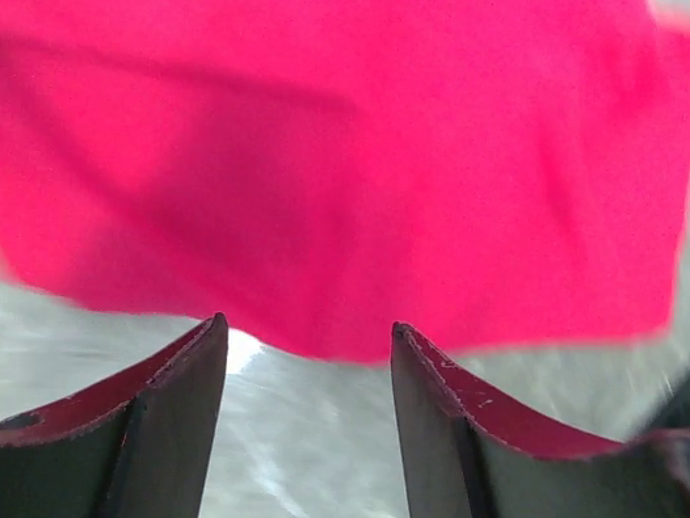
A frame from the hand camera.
What is the forward (approach-axis) distance from the jaw tips to the pink fabric located at <318, 147>, in cm? Answer: 9
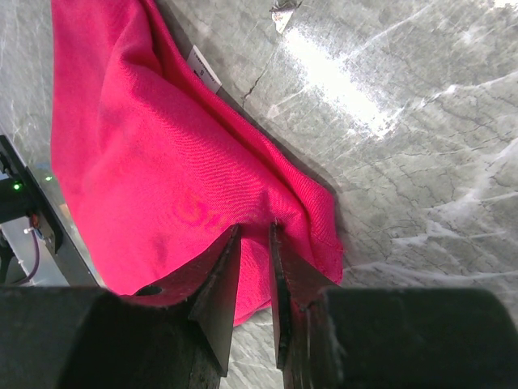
What is the forward (approach-axis) distance from the jaw tips to the pink fabric located at <159, 166>, in cm? Answer: 4
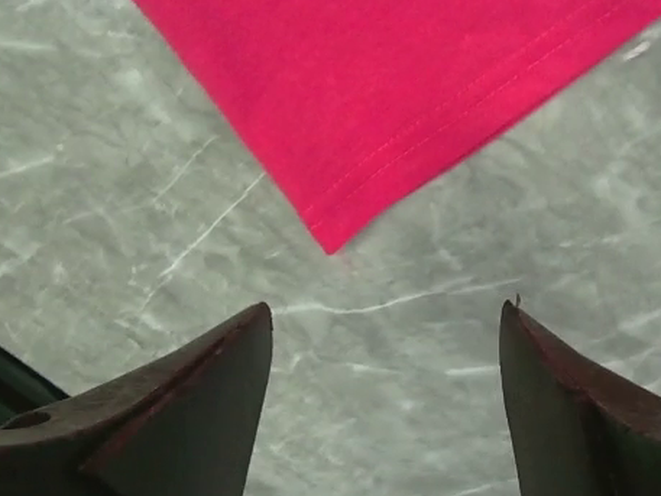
What is the forward (approach-axis) distance from the jaw tips to the pink fabric located at <368, 39>, in cm? Answer: 10
